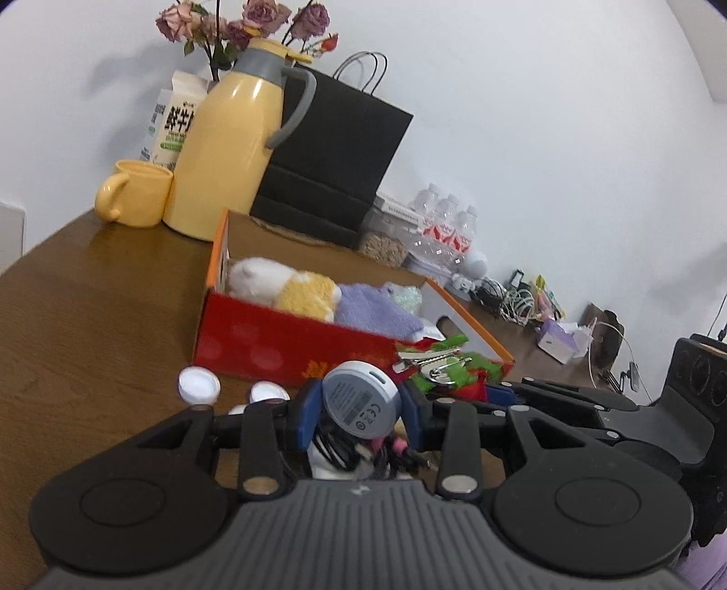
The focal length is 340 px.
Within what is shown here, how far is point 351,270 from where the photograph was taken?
483 millimetres

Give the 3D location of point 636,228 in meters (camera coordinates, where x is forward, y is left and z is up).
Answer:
(1.046, -1.147, 0.312)

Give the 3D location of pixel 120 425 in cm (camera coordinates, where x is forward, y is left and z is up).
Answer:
(15.7, 14.5, -7.3)

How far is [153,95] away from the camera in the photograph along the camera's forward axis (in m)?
0.508

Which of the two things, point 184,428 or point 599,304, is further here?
point 599,304

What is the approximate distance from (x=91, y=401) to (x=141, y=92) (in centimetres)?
67.2

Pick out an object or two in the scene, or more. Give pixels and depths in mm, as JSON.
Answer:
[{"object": "table", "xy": [92, 291], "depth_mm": 238}, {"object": "red cardboard box", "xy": [290, 341], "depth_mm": 240}]

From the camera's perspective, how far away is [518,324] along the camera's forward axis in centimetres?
90.5

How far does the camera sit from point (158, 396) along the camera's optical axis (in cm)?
19.3

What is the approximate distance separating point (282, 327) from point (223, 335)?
4.3 cm

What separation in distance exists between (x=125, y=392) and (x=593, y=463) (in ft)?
0.794

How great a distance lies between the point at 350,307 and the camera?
0.376 m

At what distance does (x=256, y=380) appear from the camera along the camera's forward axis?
25.0 centimetres

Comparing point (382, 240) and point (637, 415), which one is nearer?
point (637, 415)

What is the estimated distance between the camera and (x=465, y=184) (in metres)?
0.792

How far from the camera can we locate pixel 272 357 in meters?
0.243

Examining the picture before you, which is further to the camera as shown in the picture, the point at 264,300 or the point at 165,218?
the point at 165,218

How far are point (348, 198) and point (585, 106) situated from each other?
0.840m
